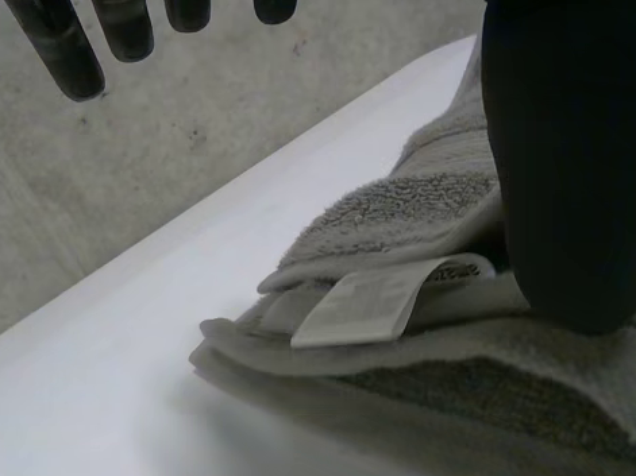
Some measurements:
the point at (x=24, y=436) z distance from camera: 307 millimeters
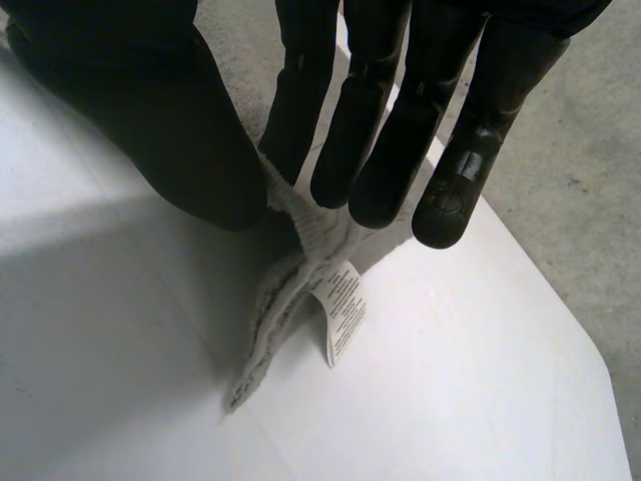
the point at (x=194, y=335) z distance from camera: 147 millimeters
